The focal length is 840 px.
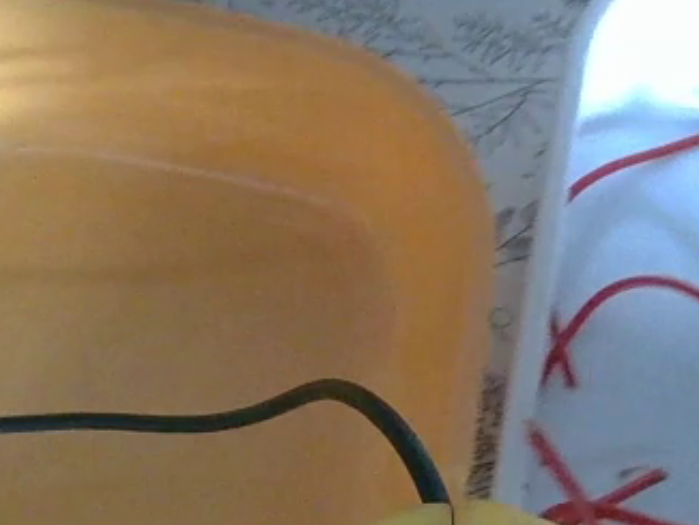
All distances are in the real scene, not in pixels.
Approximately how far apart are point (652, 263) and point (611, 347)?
0.030 meters

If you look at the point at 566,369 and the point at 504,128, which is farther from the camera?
the point at 504,128

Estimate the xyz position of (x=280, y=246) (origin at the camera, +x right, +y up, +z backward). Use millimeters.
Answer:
(-18, 5, -236)

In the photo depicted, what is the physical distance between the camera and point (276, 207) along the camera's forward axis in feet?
0.783

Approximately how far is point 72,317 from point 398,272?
87 millimetres

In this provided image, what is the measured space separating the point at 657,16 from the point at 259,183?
117 millimetres

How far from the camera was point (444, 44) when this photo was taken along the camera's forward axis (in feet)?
0.870

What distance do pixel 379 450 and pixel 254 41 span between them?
107 mm

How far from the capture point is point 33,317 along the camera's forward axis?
230mm

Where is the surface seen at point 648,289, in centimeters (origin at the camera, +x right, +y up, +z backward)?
(8.7, -0.8, -23.8)

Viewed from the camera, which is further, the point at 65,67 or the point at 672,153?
the point at 672,153

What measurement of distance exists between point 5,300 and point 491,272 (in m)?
0.132

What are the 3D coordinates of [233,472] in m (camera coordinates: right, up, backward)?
(-0.029, -0.053, -0.220)

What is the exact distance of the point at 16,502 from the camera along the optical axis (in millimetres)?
217

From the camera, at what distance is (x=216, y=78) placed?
0.207 metres

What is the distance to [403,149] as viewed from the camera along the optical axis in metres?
0.197

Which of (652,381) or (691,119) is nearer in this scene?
(652,381)

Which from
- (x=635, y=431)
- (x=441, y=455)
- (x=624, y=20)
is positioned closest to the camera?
(x=441, y=455)

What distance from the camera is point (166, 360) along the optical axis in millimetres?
227

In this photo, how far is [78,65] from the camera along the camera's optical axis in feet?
0.700

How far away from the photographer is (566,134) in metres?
0.183

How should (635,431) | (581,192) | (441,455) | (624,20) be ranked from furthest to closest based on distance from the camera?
(581,192)
(635,431)
(624,20)
(441,455)
